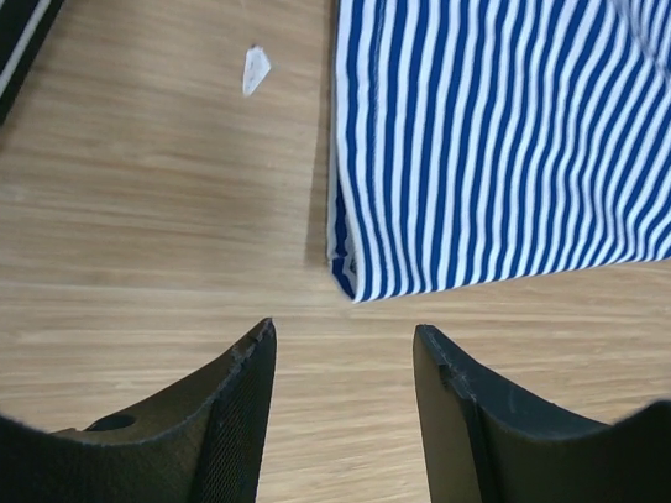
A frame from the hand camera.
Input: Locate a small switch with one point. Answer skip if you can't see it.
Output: skip
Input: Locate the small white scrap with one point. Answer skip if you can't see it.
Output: (255, 68)
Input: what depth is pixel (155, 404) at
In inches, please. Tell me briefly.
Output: It's roughly 3.3 in from the lens.
